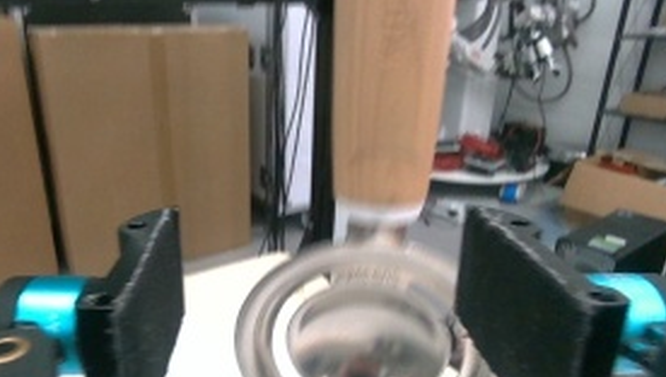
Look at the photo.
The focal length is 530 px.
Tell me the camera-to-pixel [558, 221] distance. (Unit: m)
About 2.59 m
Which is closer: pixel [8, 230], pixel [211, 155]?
Pixel [8, 230]
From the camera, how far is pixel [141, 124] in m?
About 1.82 m
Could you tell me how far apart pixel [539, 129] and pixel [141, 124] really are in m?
About 2.19 m
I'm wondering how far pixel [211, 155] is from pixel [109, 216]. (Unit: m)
About 0.45 m
